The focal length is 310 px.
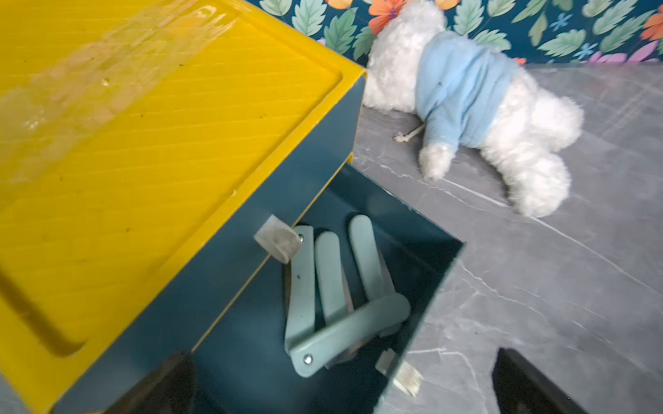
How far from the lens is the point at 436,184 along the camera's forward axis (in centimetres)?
40.8

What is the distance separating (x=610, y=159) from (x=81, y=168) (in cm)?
61.5

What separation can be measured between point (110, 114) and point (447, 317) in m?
0.334

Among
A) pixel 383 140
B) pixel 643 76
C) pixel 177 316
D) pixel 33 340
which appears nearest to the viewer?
pixel 33 340

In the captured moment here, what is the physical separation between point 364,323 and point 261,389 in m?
0.087

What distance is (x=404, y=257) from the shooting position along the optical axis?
0.920ft

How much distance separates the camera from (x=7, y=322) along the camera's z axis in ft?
0.366

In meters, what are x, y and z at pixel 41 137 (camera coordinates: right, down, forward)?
(-0.127, -0.029, 0.141)

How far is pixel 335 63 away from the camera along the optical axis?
0.166 m

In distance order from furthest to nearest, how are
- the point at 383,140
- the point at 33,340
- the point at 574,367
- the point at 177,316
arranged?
the point at 383,140
the point at 574,367
the point at 177,316
the point at 33,340

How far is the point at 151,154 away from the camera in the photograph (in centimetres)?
14.0

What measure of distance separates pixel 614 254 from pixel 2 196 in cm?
55.4

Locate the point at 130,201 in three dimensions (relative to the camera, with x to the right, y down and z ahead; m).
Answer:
(-0.081, -0.003, 0.130)

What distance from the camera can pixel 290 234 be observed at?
0.531 ft

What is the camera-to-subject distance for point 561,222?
0.391 m

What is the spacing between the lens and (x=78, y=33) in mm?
169

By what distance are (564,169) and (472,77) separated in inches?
6.07

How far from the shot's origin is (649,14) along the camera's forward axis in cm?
47.2

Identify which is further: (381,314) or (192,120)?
(381,314)

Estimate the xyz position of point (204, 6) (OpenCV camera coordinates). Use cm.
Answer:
(-7.6, -11.3, 18.3)

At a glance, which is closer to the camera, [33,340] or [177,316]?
[33,340]

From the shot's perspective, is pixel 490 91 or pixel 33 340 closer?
pixel 33 340

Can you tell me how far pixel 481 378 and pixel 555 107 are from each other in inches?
12.85
